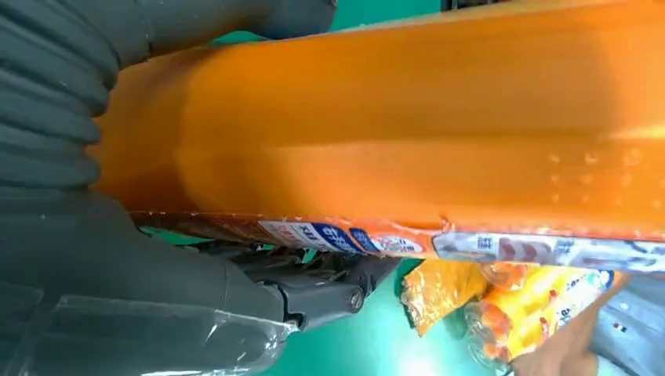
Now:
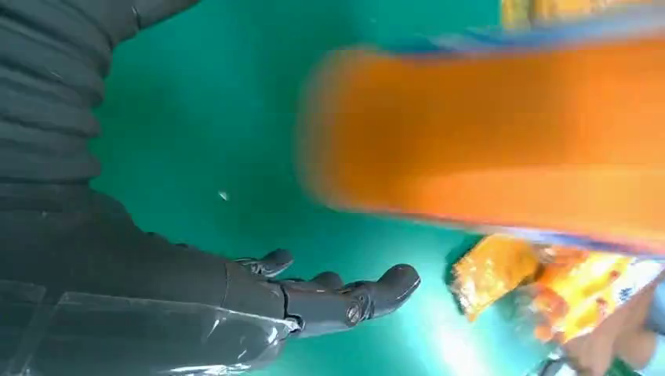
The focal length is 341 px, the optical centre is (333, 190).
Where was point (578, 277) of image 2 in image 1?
[520, 295]
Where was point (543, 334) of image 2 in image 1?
[489, 351]
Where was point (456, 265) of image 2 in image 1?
[406, 277]
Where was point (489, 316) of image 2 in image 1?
[439, 332]
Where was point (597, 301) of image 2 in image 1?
[540, 320]
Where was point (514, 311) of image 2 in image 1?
[466, 329]
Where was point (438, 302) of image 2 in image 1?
[390, 315]
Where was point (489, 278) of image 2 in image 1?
[438, 293]
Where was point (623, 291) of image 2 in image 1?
[564, 312]
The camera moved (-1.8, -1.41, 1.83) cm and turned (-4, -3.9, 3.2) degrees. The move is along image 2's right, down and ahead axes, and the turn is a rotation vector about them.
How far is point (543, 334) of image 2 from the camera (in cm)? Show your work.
In image 1: (489, 351)
Lens distortion: small
With the camera's turn undone = (489, 351) rotated by (4, 3.9, -3.2) degrees = (521, 318)
Disparity in x = 521 - 543 = -22 px
Pixels from centre = 521 - 333 = 188 px
Depth = (focal length · move right - pixels from centre · move ahead) / disparity = (341 · (-1.8) - 188 · 1.83) / (-22) = (-613.8 - 344.04) / (-22) = -957.84 / (-22) = 43.5 cm
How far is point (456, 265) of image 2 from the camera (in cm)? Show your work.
In image 1: (406, 277)
Lens distortion: small
With the camera's turn undone = (406, 277) rotated by (4, 3.9, -3.2) degrees = (434, 248)
Disparity in x = 434 - 456 = -22 px
Pixels from centre = 434 - 333 = 101 px
Depth = (focal length · move right - pixels from centre · move ahead) / disparity = (341 · (-1.8) - 101 · 1.83) / (-22) = (-613.8 - 184.83) / (-22) = -798.63 / (-22) = 36.3 cm
